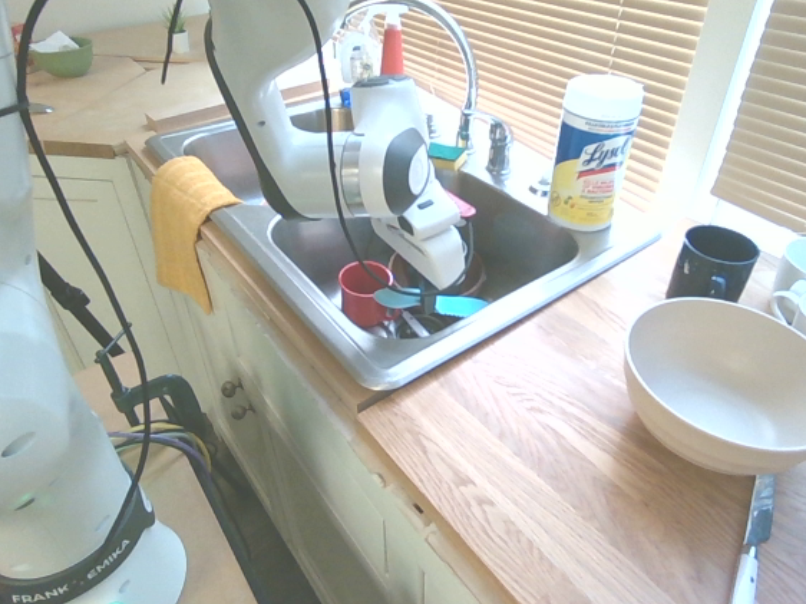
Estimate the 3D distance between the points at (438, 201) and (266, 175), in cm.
20.8
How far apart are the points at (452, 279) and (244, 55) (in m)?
0.361
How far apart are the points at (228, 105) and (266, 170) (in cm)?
8.5
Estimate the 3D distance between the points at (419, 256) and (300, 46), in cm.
34.5
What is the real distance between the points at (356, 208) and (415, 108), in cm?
13.8
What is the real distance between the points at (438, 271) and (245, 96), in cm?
30.0
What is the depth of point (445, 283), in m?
0.704
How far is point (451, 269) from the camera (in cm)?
70.0
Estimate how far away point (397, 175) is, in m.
0.580
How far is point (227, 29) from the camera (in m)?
0.438
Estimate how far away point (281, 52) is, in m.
0.444
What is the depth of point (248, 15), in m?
0.413
